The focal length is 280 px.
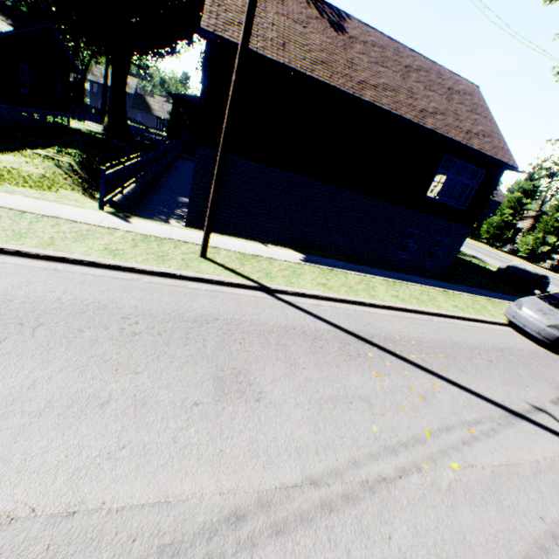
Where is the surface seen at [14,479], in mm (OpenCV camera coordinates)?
(-2206, 1661, 2326)

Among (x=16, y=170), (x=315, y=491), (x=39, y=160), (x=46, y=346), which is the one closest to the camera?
(x=315, y=491)

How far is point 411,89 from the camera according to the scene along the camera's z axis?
1347cm

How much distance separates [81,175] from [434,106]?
57.1ft

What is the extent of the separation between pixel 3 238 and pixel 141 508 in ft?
19.2

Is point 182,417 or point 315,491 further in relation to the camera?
point 182,417

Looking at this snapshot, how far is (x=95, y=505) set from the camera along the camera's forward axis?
2.33 metres

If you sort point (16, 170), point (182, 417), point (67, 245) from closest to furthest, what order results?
point (182, 417) < point (67, 245) < point (16, 170)

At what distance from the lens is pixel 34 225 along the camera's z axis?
6.23 metres

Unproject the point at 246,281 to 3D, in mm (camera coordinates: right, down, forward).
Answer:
(-796, 53, 6793)

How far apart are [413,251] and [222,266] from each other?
40.7 ft

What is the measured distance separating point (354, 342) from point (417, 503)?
299cm

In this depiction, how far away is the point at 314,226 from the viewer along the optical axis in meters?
13.5

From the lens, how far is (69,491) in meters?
2.36

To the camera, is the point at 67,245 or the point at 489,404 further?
the point at 67,245

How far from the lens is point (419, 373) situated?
218 inches

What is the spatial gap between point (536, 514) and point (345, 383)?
2665 mm

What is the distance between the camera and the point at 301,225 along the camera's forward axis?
43.9ft

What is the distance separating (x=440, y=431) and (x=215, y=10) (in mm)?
13811

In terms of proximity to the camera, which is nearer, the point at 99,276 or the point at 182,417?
the point at 182,417

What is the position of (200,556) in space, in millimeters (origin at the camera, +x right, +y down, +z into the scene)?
(-630, 2211, 2229)

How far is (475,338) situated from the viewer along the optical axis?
8055 millimetres

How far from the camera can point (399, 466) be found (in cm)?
349
